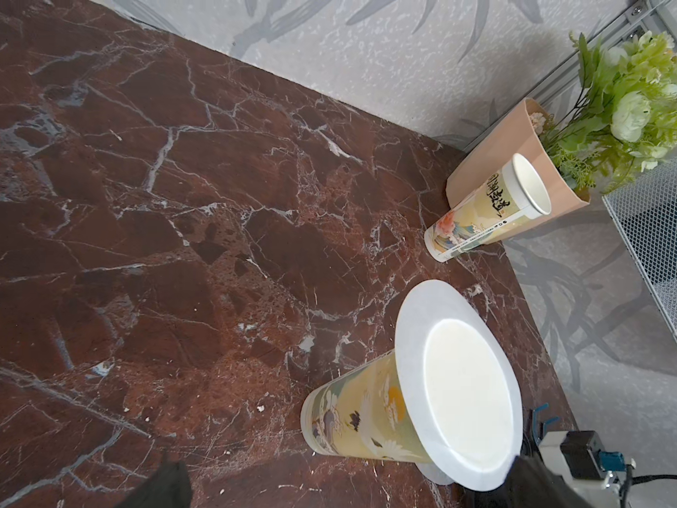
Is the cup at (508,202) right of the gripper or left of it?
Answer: Right for the cup at (508,202).
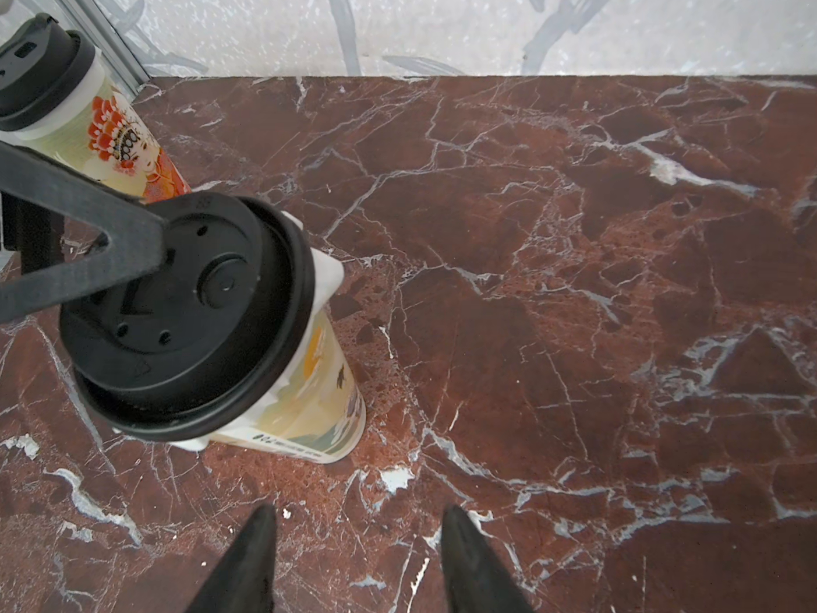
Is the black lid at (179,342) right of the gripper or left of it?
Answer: Left for the black lid at (179,342).
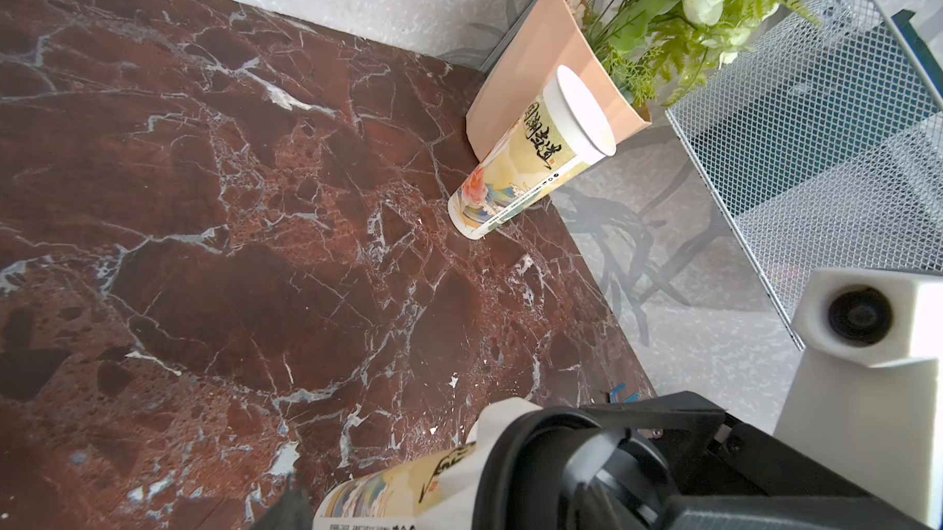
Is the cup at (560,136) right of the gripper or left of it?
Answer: Right for the cup at (560,136).
